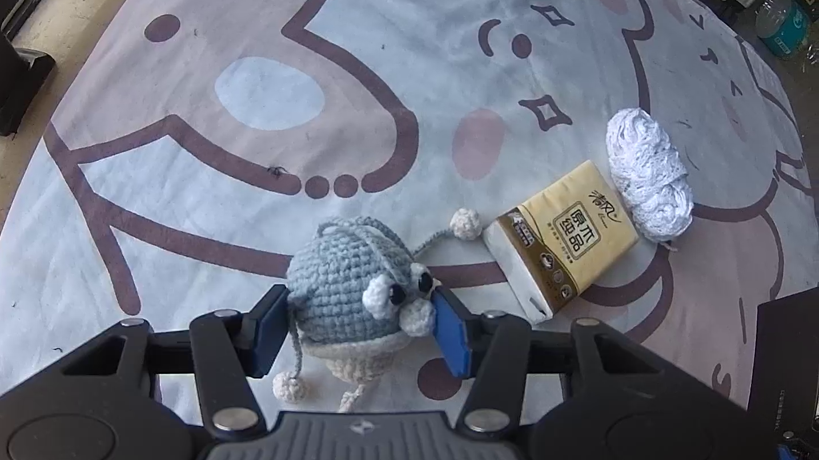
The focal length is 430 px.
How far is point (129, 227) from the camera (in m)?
0.196
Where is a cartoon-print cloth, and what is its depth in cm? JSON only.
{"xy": [304, 36], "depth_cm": 24.8}
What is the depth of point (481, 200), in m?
0.218
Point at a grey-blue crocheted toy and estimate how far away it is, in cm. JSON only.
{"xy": [345, 296], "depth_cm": 13.6}
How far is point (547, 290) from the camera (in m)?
0.178
